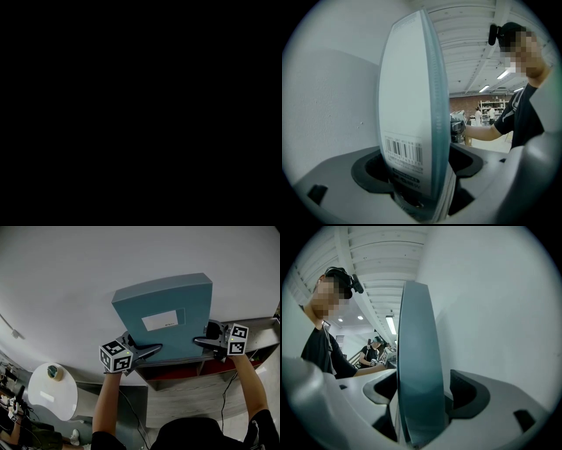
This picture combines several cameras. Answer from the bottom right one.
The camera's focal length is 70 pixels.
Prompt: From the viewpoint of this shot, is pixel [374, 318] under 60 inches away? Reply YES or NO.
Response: NO

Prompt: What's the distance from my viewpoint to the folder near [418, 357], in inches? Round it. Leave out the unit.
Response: 4

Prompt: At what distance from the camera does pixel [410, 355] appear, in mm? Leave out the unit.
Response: 95

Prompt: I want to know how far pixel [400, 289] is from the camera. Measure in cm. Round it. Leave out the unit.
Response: 129

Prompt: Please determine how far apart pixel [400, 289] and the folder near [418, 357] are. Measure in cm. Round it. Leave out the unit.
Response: 175

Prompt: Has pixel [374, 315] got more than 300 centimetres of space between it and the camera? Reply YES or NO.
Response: NO

